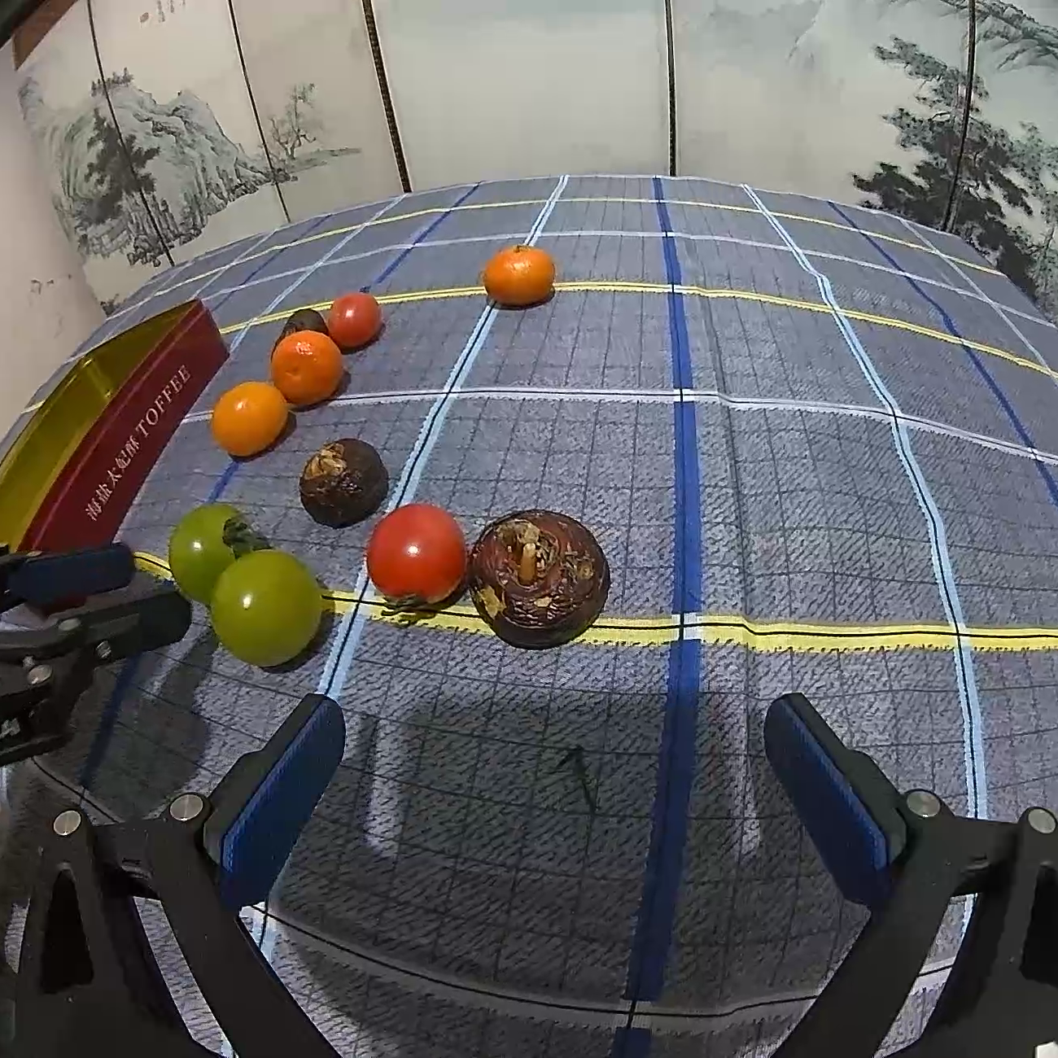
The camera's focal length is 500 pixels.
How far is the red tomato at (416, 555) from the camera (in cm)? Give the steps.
Real size: about 3.0 cm
Edges: (416, 504), (416, 605)
Size in pixels = 605 - 504 = 101 px
Depth = focal length * real size / size in pixels = 500 * 3.0 / 101 = 14.9 cm
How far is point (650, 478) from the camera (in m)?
0.177
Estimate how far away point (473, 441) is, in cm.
19.7
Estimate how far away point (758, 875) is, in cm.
9.9
